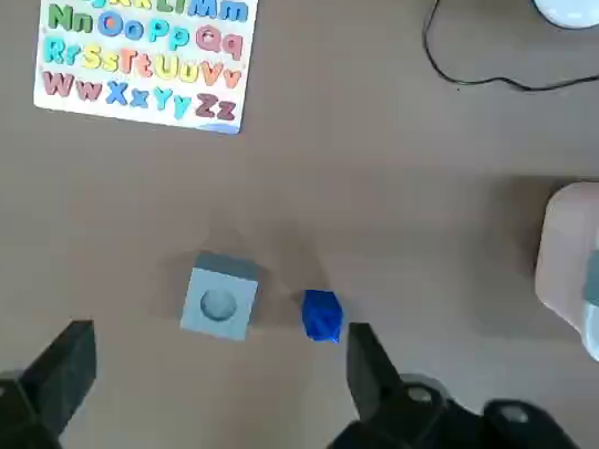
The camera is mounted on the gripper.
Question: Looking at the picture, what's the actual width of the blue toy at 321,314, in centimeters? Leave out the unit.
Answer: 5.7

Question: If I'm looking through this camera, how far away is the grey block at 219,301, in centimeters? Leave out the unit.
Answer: 59.6

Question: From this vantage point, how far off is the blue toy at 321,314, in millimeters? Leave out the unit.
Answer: 588

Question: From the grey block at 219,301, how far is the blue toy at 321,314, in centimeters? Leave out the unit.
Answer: 14.1

